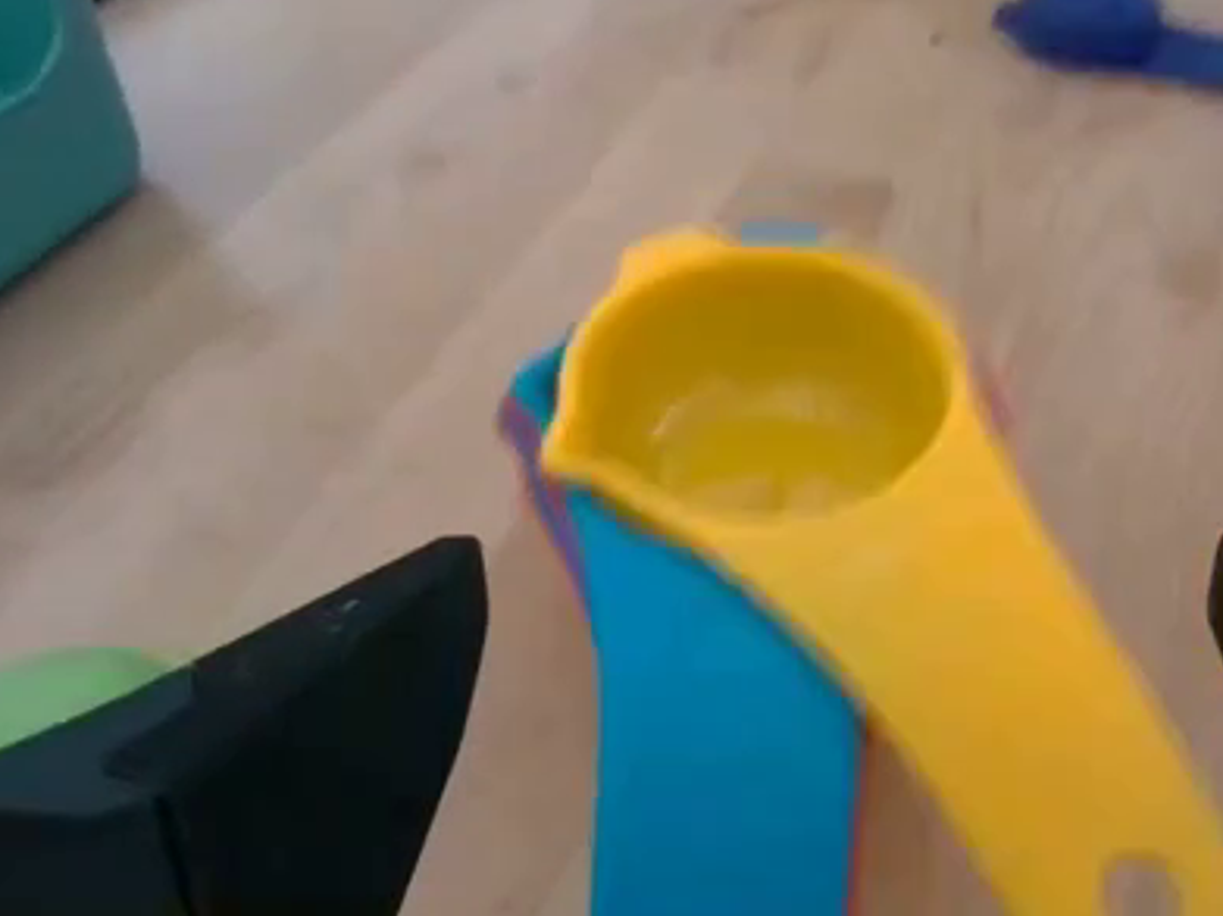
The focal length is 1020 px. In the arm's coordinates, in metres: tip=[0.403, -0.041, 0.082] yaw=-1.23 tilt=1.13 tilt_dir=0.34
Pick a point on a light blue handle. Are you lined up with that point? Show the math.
Light blue handle: pixel (714, 754)
Where the gripper would land if lowered straight down: (828, 725)
Error right in the picture ≈ -0.015 m
Error up in the picture ≈ -0.003 m
Picture right, in the arm's axes = (cos(yaw), sin(yaw)) = (cos(-1.23), sin(-1.23)) = (0.334, -0.942)
Picture up, in the arm's axes = (-sin(yaw), cos(yaw)) = (0.942, 0.334)
Move = error right * picture right + error up * picture up = -0.015 * (0.334, -0.942) + (-0.003) * (0.942, 0.334) = (-0.008, 0.013) m
Goal = tip + move = (0.403, -0.041) + (-0.008, 0.013) = (0.395, -0.028) m
Distance to move = sqrt((-0.008)^2 + 0.013^2) = 0.015 m
Lined up (within 0.02 m)? 0.015 < 0.02, so yes
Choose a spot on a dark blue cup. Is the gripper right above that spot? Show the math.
Dark blue cup: pixel (1115, 20)
Where the gripper would land if lowered straight down: (828, 725)
Error right in the picture ≈ 0.111 m
Error up in the picture ≈ 0.265 m
Picture right, in the arm's axes = (cos(yaw), sin(yaw)) = (cos(-1.23), sin(-1.23)) = (0.334, -0.942)
Picture up, in the arm's axes = (-sin(yaw), cos(yaw)) = (0.942, 0.334)
Move = error right * picture right + error up * picture up = 0.111 * (0.334, -0.942) + 0.265 * (0.942, 0.334) = (0.287, -0.016) m
Goal = tip + move = (0.403, -0.041) + (0.287, -0.016) = (0.690, -0.057) m
Distance to move = sqrt(0.287^2 + (-0.016)^2) = 0.287 m
Lined up (within 0.02 m)? 0.287 >= 0.02, so no
